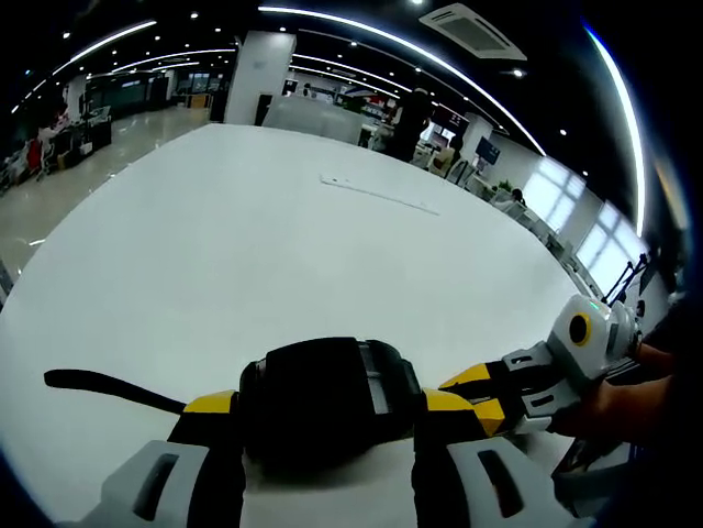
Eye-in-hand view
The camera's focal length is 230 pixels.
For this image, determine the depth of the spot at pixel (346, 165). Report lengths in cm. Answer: Depth: 53.8 cm.
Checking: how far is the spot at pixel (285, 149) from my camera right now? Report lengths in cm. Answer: The camera is 52.6 cm from the spot at pixel (285, 149).
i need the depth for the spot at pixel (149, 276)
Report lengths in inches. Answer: 6.5 in.
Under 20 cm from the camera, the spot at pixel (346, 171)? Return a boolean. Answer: False
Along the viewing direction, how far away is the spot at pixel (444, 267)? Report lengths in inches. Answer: Around 12.4 in.
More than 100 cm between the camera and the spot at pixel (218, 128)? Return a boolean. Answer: False
